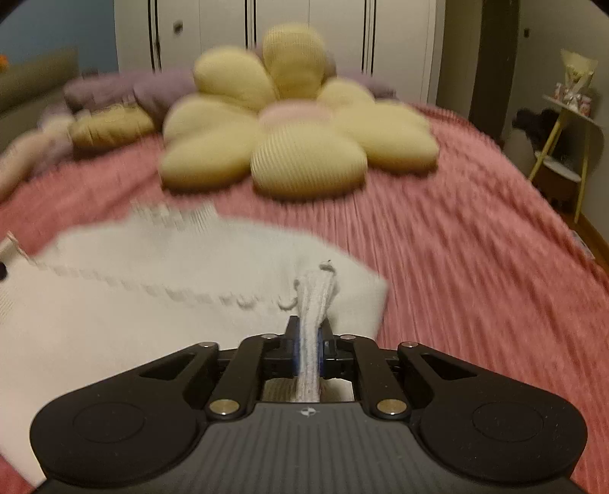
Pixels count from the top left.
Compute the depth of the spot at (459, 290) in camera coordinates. ~0.221 m
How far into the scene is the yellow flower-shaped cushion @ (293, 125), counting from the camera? ~0.382 m
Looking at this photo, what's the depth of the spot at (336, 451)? ~0.044 m
